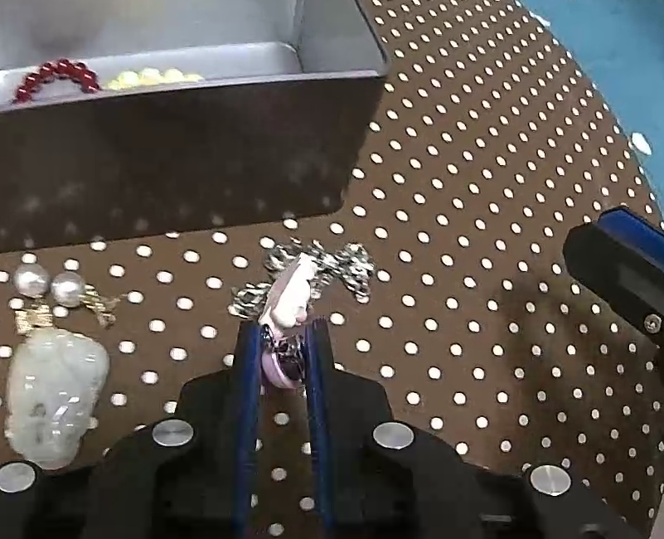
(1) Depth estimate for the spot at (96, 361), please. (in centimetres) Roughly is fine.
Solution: Roughly 14cm
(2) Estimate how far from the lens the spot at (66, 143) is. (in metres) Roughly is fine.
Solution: Roughly 0.12m
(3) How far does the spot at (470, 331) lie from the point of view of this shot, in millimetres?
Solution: Roughly 178mm
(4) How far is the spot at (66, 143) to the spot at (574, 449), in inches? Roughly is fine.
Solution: Roughly 8in
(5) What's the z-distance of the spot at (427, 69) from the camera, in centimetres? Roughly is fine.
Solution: Roughly 24cm
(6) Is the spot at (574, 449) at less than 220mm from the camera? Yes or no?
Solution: Yes
